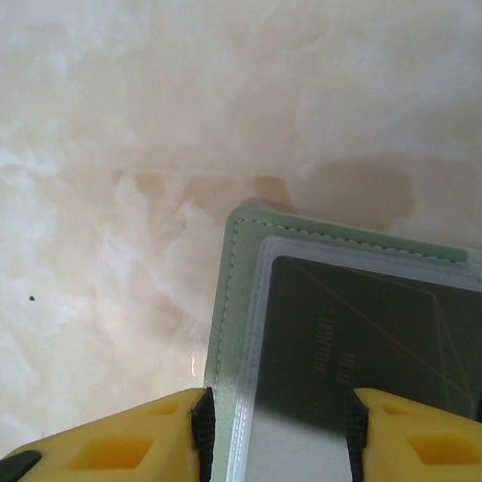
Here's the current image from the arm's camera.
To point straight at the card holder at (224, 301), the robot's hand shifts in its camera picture up.
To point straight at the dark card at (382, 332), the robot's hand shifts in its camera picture up.
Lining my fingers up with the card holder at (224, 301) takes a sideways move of 0.015 m left.
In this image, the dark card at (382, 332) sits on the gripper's right.
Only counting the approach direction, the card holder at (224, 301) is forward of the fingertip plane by 0.028 m.
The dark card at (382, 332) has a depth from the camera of 0.097 m.
